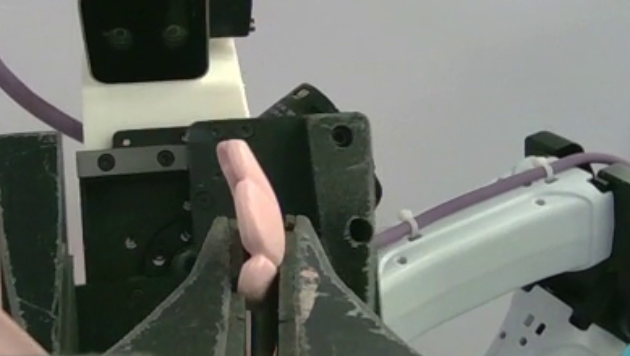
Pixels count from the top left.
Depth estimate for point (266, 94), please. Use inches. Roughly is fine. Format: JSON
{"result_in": 29}
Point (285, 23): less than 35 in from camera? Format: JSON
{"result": true}
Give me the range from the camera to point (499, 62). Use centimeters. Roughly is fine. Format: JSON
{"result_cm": 75}
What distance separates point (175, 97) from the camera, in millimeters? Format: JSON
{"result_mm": 250}
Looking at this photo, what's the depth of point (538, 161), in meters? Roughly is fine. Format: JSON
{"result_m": 0.45}
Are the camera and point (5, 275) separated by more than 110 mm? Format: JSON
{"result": true}
